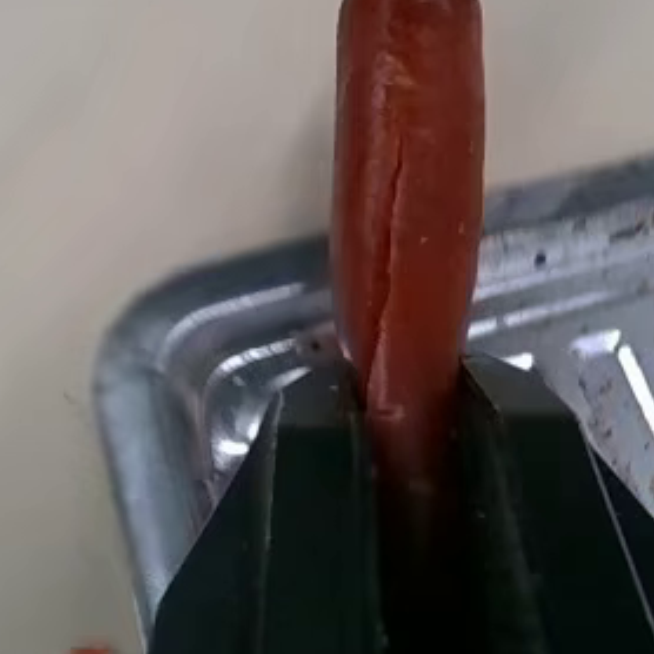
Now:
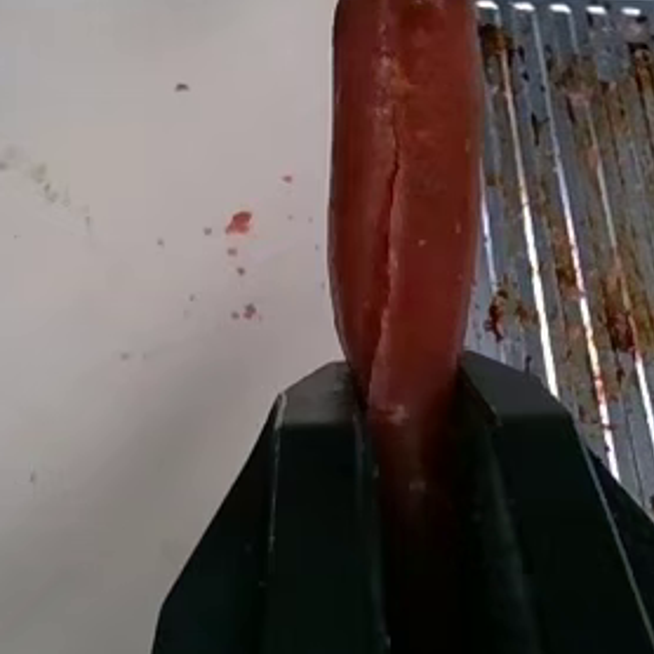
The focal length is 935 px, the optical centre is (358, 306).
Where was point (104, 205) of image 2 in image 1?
out of view
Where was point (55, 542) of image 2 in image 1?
out of view
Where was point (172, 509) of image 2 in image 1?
out of view
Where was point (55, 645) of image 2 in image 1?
out of view
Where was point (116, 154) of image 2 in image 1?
out of view
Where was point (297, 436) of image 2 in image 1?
on the gripper
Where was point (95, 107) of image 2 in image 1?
out of view
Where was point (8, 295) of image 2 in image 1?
out of view
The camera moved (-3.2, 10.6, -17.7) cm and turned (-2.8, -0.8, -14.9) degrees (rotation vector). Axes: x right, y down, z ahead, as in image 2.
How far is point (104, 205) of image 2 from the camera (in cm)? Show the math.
Match in image 1: out of view, so can't triangulate
Depth ≈ 25.0 cm
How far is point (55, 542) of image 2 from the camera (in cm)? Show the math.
Match in image 1: out of view, so can't triangulate
Depth ≈ 21.1 cm
